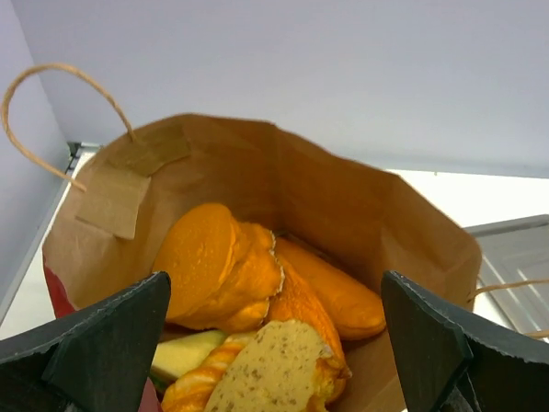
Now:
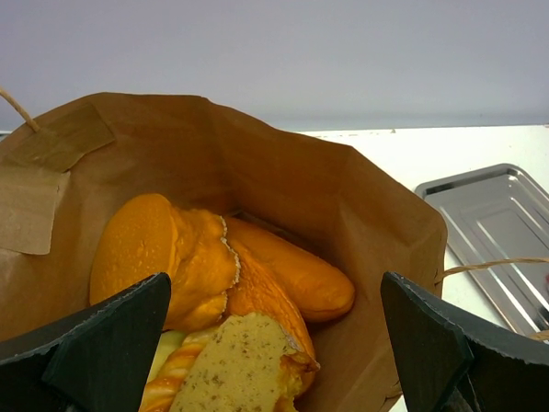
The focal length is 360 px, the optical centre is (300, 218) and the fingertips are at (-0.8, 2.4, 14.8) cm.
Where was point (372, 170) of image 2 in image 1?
[415, 198]
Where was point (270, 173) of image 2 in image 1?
[320, 196]
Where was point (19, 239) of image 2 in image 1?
[113, 224]
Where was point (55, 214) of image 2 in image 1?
[138, 209]
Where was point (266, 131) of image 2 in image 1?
[322, 156]
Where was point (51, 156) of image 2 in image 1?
[139, 162]
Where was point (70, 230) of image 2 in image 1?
[144, 226]
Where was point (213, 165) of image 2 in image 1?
[269, 186]
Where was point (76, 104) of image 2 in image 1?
[168, 121]
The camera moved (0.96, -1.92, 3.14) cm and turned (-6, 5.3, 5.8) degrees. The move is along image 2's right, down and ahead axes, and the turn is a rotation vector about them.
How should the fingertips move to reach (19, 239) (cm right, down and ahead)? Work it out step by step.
Same point in image 1: (113, 224)
Lens distortion: small
Corrected for the turn = (113, 224) rotated by (6, -5.3, -5.8) degrees = (68, 207)
Disparity in x = 68 - 19 = 49 px
Pixels from centre = 68 - 300 = -232 px
Depth = (focal length * move right - pixels from centre * move ahead) / disparity = (360 * 0.96 - (-232) * 3.14) / 49 = (345.6 - (-728.48)) / 49 = 1074.08 / 49 = 21.9 cm
Right of the camera ≈ -17.3 cm
Down from the camera ≈ 1.3 cm
From the fingertips = (right, down, depth) - fingertips = (-17.3, 1.3, 21.9) - (-0.8, 2.4, 14.8) = (-16.5, -1.1, 7.1) cm
Between the fingers? no
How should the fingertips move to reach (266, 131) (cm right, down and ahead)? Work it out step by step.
Same point in image 1: (322, 156)
Lens distortion: small
Corrected for the turn = (322, 156) rotated by (6, -5.3, -5.8) degrees = (280, 116)
Disparity in y = 116 - 131 = -15 px
Pixels from centre = 116 - 218 = -102 px
Depth = (focal length * move down - pixels from centre * move ahead) / disparity = (360 * (-1.92) - (-102) * 3.14) / (-15) = (-691.2 - (-320.28)) / (-15) = -370.92 / (-15) = 24.7 cm
Right of the camera = (x - centre x) * depth / focal length = (266 - 300) * 24.7 / 360 = -2.3 cm
Down from the camera = (y - centre y) * depth / focal length = (131 - 218) * 24.7 / 360 = -6.0 cm
From the fingertips = (right, down, depth) - fingertips = (-2.3, -6.0, 24.7) - (-0.8, 2.4, 14.8) = (-1.5, -8.4, 9.9) cm
Between the fingers? no
